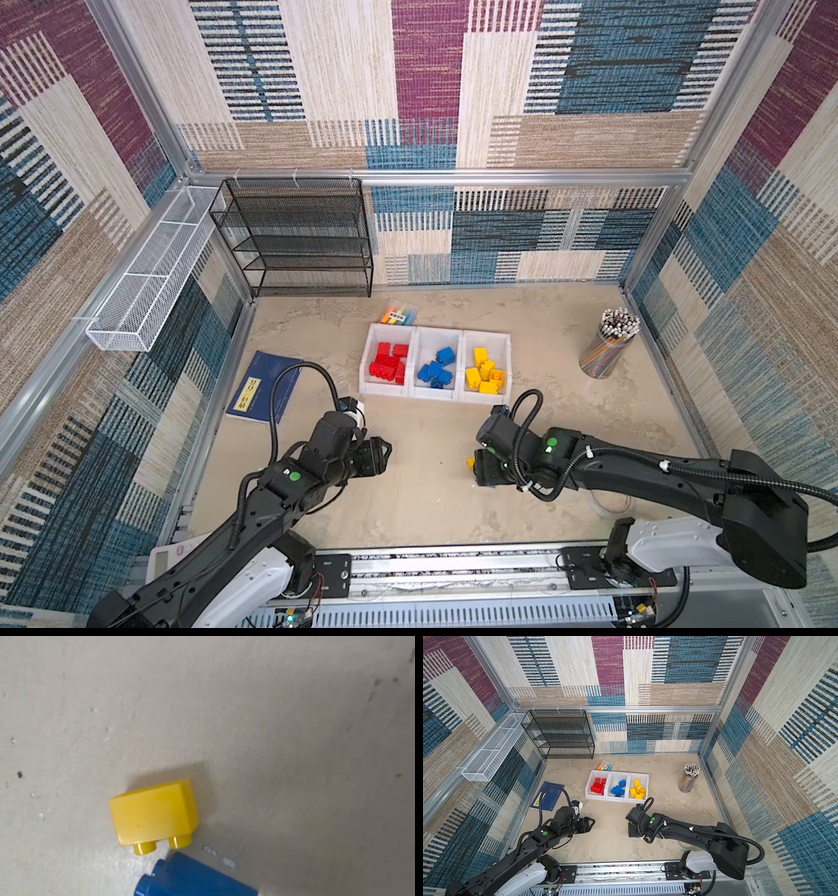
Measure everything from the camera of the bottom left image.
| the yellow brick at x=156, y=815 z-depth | 13cm. |
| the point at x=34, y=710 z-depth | 16cm. |
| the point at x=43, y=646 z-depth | 16cm. |
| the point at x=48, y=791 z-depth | 16cm. |
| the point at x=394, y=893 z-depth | 13cm. |
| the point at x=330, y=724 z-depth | 13cm. |
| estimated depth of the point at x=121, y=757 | 15cm. |
